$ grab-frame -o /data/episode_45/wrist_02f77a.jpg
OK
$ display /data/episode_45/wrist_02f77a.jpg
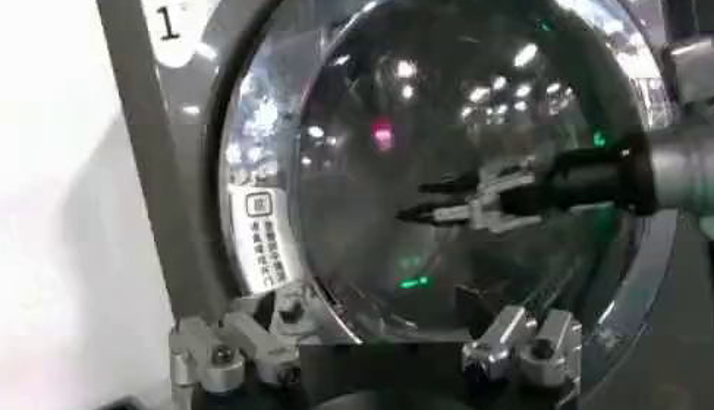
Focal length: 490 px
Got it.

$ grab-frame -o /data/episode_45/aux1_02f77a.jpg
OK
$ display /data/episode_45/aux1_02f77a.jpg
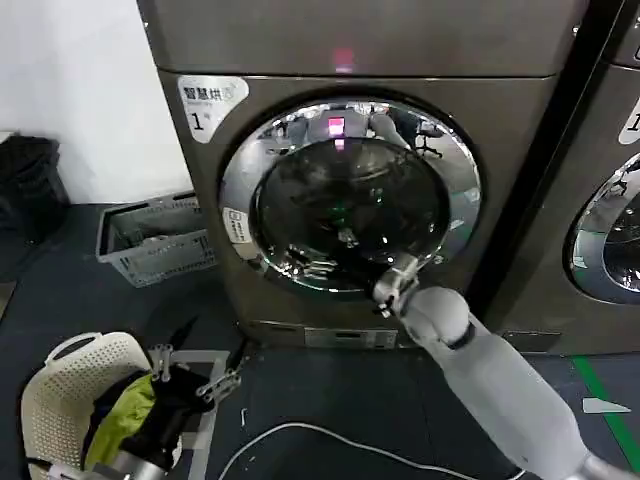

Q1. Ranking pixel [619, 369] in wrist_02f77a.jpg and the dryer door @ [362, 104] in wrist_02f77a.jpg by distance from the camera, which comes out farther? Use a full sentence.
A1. Of pixel [619, 369] in wrist_02f77a.jpg and the dryer door @ [362, 104] in wrist_02f77a.jpg, the one farther from the camera is pixel [619, 369] in wrist_02f77a.jpg.

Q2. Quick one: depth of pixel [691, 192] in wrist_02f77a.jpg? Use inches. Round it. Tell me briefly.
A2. Pixel [691, 192] in wrist_02f77a.jpg is at a depth of 14 in.

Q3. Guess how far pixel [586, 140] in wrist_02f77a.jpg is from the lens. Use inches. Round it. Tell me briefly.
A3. The depth of pixel [586, 140] in wrist_02f77a.jpg is 24 in.

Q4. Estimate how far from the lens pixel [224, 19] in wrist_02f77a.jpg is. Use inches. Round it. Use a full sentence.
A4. Pixel [224, 19] in wrist_02f77a.jpg appears at a camera distance of 18 in.

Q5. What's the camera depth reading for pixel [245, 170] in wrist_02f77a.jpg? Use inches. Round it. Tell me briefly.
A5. Pixel [245, 170] in wrist_02f77a.jpg sits 19 in from the camera.

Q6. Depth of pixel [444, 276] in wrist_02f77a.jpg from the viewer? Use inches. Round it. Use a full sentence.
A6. Relative to the camera, pixel [444, 276] in wrist_02f77a.jpg sits at a depth of 23 in.

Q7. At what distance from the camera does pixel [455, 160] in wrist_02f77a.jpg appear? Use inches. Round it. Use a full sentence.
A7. Pixel [455, 160] in wrist_02f77a.jpg appears at a camera distance of 23 in.

